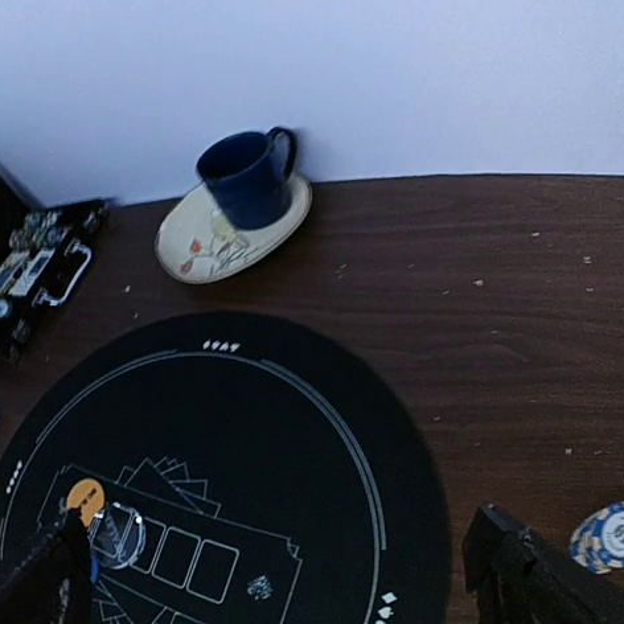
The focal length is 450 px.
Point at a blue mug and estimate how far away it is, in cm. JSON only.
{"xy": [239, 193], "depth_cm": 46.3}
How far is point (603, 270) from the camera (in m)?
0.34
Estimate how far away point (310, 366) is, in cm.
38.8
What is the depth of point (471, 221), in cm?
42.7
